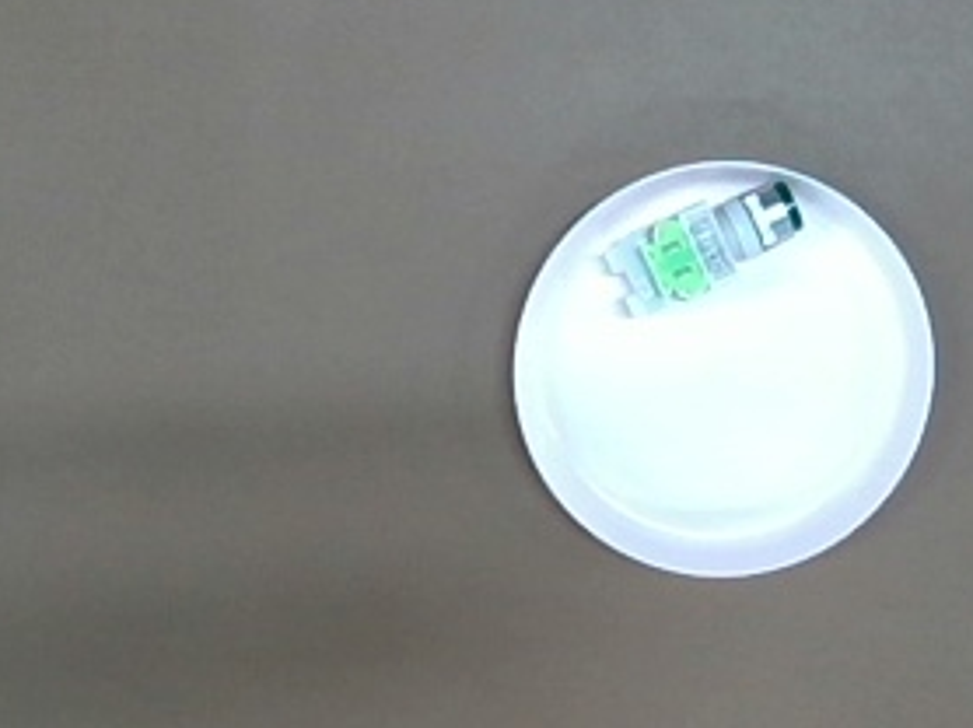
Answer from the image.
Operator: The small pale round plate width?
Robot: 18.5cm
